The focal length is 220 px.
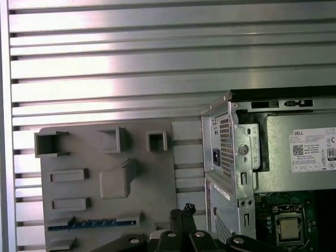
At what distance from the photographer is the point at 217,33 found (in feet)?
1.275

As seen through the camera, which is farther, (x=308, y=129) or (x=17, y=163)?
(x=17, y=163)

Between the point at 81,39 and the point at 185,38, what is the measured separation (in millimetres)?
177

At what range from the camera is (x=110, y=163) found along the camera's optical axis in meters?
0.365

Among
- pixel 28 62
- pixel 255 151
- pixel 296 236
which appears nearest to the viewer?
pixel 255 151

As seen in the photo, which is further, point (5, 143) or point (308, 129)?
point (5, 143)

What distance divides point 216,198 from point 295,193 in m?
0.163

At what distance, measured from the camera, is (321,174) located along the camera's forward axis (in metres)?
0.221

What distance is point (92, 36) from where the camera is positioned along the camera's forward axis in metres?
0.383

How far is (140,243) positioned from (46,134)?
0.283 m

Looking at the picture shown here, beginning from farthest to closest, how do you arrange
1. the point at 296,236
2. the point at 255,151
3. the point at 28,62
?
the point at 28,62 → the point at 296,236 → the point at 255,151

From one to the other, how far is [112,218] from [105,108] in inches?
7.15

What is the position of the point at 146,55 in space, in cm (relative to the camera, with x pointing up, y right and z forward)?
(11.9, -3.7, 38.3)

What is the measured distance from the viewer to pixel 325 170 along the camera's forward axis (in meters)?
0.221

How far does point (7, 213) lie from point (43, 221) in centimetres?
6.0

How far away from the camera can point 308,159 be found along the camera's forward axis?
0.726 feet

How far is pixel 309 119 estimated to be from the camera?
223 millimetres

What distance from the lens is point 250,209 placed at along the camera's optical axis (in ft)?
0.670

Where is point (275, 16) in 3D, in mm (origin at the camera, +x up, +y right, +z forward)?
(191, 189, 394)

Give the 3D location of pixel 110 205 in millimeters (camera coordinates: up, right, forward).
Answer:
(-131, -94, 361)

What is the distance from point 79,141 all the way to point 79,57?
0.142 meters

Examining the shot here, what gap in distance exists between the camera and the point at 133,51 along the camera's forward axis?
383 mm

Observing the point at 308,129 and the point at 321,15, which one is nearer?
the point at 308,129
